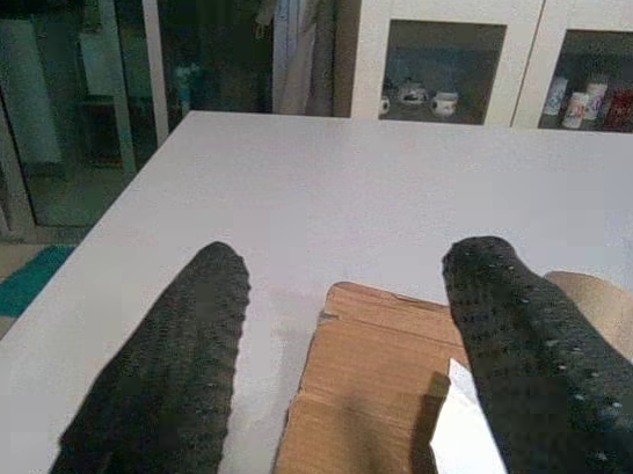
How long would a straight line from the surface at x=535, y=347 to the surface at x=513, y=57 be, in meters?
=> 1.048 m
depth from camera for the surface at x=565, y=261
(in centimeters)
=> 35.9 cm
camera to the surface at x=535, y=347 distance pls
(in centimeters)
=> 6.8 cm
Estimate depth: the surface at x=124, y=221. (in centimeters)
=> 38.0 cm
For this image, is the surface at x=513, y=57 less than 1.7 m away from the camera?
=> yes
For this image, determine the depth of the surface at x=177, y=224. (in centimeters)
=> 38.1 cm
